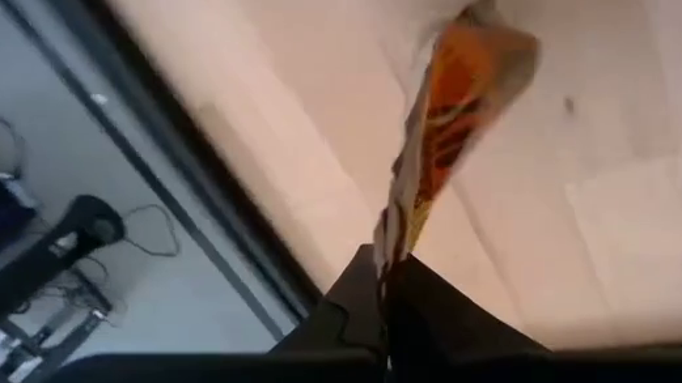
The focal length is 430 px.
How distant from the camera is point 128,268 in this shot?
1762mm

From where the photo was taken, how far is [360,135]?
0.669ft

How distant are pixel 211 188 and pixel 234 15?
9.2 cm

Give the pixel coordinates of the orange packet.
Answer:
(458, 103)

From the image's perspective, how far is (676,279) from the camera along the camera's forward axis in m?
0.193

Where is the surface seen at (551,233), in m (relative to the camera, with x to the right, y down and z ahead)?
(0.101, 0.020, 0.201)

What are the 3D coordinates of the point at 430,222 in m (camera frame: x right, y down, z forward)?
(0.046, 0.016, 0.219)

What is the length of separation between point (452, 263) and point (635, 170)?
0.319ft

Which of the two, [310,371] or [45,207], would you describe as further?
[45,207]

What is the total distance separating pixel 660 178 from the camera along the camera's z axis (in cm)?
17.1

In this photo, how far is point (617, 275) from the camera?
0.663 feet

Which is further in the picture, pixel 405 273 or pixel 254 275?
pixel 254 275

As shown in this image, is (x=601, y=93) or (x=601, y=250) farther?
(x=601, y=250)

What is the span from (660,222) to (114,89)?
263 millimetres

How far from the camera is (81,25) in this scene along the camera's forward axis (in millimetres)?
201

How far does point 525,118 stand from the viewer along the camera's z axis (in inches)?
6.88

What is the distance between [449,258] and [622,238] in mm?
81

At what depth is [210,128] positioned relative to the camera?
0.758 ft
